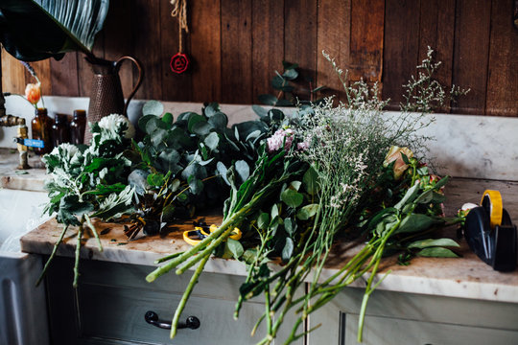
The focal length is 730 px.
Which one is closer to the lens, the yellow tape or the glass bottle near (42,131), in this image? the yellow tape
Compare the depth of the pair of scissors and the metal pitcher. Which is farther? the metal pitcher
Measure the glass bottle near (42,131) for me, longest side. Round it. 14 cm
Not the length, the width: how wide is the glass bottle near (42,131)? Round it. 6 cm
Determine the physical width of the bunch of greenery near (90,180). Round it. 22 cm
